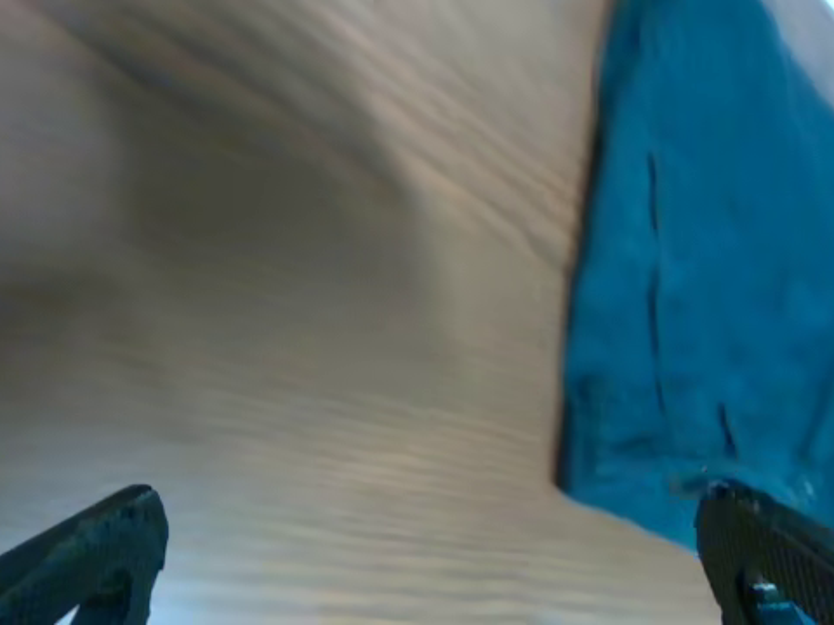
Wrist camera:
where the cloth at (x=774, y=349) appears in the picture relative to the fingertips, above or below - above
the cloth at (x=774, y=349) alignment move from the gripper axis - right by 240 mm, down by 124 mm
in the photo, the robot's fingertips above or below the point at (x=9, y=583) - above
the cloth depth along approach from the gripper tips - 273 mm
